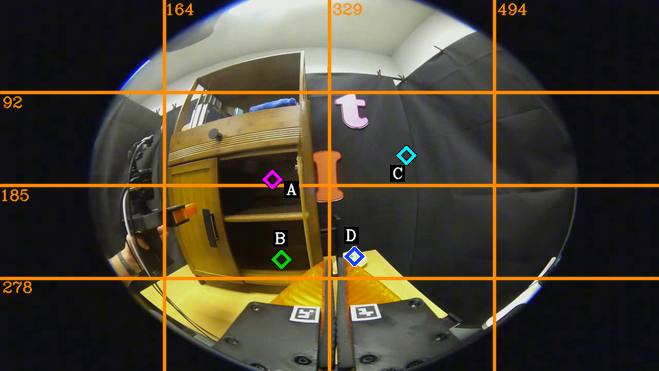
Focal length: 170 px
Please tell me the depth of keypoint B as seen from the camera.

Roughly 68.5 centimeters.

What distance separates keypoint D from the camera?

Its depth is about 76.9 centimeters.

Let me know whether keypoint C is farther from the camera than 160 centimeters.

nope

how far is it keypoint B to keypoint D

Straight line: 35.8 centimeters.

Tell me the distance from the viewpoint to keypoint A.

I'd say 80.3 centimeters.

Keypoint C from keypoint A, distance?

Straight line: 79.1 centimeters.

